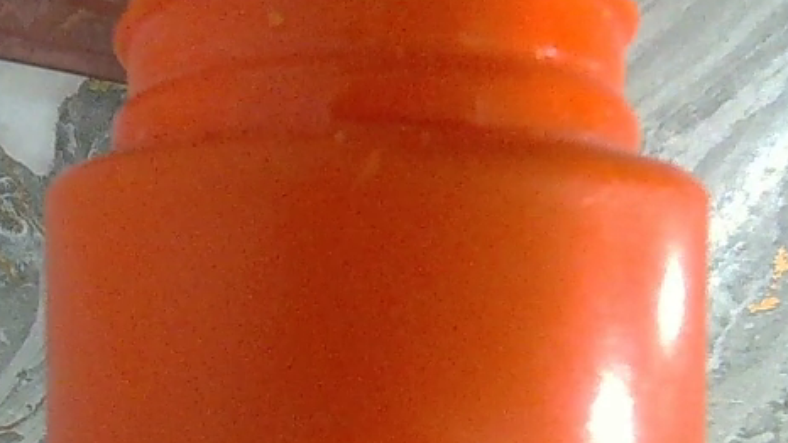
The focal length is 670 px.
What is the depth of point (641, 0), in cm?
9.7
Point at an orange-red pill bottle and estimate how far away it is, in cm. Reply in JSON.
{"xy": [371, 376], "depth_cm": 4.6}
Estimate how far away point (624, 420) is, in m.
0.050
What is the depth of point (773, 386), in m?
0.114
